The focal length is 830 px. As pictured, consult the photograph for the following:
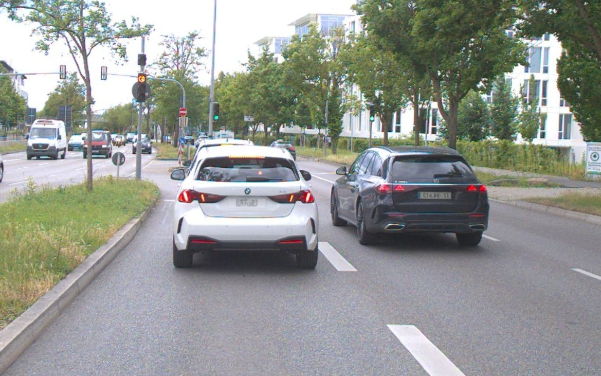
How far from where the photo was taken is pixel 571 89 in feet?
120

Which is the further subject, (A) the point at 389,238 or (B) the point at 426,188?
(A) the point at 389,238

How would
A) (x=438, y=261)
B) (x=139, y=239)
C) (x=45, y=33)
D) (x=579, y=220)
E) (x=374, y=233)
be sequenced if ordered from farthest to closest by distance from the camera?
1. (x=45, y=33)
2. (x=579, y=220)
3. (x=139, y=239)
4. (x=374, y=233)
5. (x=438, y=261)

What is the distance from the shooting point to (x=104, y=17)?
1786 centimetres

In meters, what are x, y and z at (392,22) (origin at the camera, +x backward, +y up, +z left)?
(-35.14, 6.69, -3.90)

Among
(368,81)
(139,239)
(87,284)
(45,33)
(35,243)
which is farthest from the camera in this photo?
(368,81)

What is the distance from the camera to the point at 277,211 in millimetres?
9754

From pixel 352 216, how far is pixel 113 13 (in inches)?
309

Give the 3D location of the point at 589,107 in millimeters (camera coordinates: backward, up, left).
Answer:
(-36232, 3323, -12360)

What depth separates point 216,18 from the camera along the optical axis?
41569 millimetres

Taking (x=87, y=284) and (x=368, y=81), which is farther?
(x=368, y=81)

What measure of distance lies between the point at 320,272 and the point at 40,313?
406cm

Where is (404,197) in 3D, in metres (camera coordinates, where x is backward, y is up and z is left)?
(-11.48, -0.12, -1.41)

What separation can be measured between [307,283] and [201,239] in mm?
1367

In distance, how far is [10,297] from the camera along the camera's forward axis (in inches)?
280

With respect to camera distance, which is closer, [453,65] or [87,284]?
[87,284]

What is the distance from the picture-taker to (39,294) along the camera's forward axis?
24.1 feet

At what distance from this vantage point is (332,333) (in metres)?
6.95

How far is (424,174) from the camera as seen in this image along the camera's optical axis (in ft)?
39.5

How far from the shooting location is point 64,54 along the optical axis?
18.7m

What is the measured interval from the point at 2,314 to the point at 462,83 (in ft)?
104

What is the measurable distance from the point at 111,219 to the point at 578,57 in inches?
1091

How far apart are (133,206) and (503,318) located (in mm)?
9982
